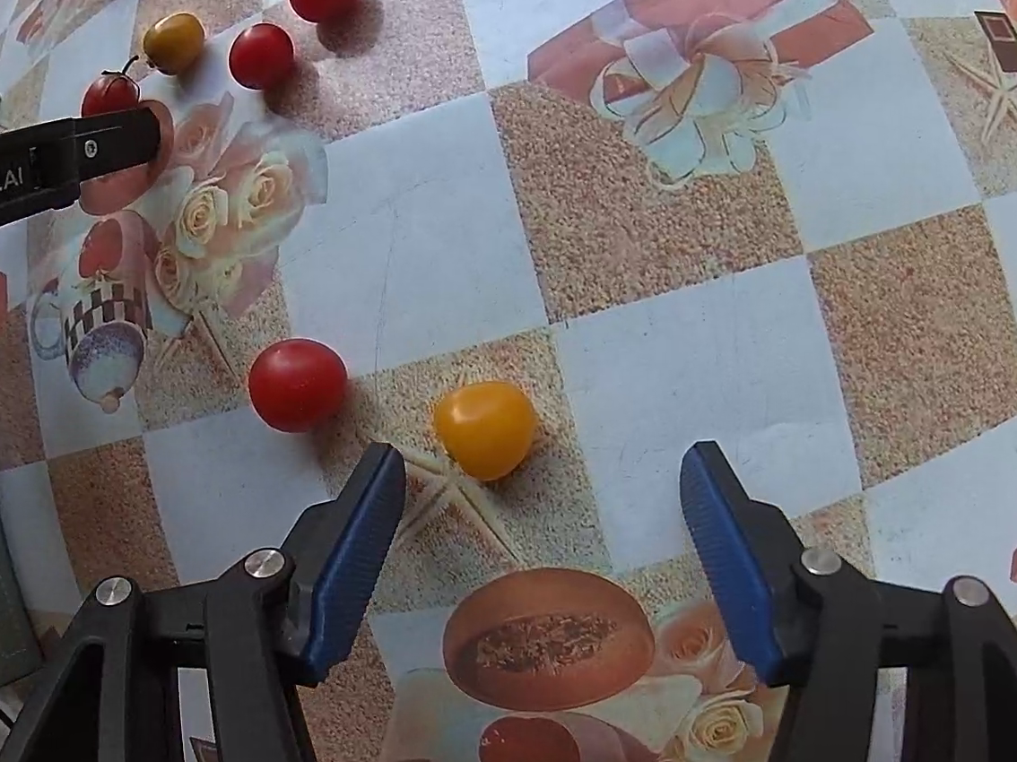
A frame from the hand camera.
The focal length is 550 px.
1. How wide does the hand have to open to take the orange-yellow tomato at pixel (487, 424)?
0.8 inches
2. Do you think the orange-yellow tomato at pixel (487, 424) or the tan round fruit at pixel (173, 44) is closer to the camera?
The orange-yellow tomato
